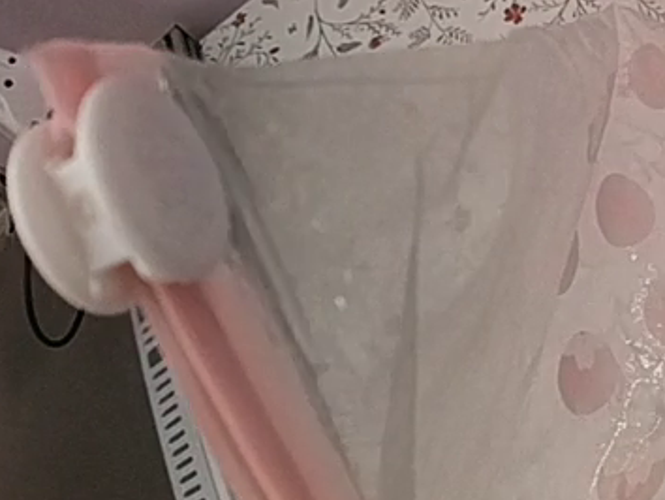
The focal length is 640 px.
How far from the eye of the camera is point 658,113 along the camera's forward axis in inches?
13.74

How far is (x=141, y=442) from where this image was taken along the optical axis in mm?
475

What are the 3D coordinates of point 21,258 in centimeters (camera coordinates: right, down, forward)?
(-35.3, 1.3, 67.2)

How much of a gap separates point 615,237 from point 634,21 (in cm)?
15.6

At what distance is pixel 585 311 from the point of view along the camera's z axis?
1.089 ft

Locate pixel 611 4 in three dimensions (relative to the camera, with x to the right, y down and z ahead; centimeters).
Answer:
(19.1, -16.8, 38.9)

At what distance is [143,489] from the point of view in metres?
0.458

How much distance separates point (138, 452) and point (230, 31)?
402 millimetres

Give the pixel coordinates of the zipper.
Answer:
[258, 444]

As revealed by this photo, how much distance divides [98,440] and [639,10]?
1.743ft

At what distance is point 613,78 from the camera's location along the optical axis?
369 mm

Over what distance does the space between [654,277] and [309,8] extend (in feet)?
1.273

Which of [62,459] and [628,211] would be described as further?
[62,459]

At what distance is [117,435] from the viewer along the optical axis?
1.621 feet

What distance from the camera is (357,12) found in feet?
1.698

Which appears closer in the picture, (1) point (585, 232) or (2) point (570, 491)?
(2) point (570, 491)

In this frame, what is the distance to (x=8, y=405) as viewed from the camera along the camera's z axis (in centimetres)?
59.6
